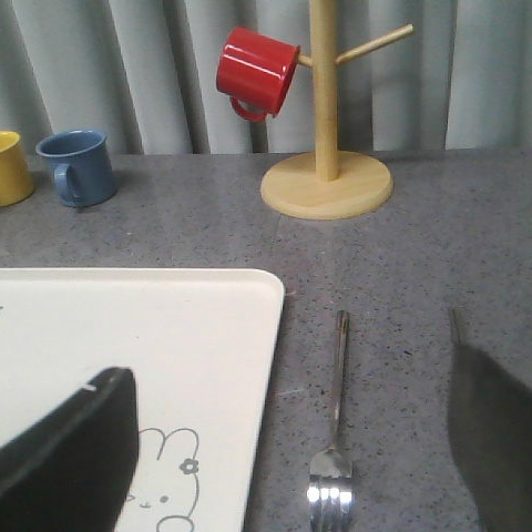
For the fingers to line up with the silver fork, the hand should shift 2.1 cm to the right.
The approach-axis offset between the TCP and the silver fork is 14.5 cm.
